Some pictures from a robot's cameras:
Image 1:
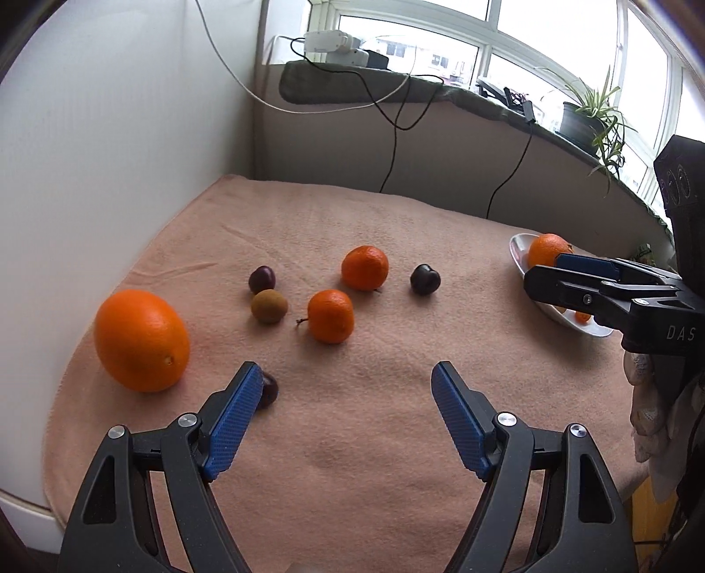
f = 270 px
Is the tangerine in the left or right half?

right

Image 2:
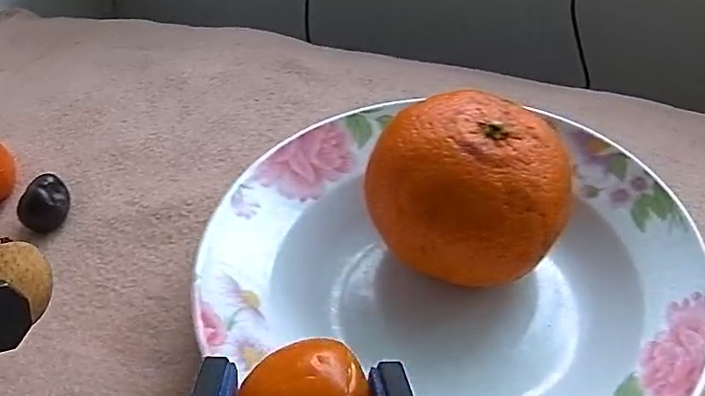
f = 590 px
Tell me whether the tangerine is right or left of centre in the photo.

right

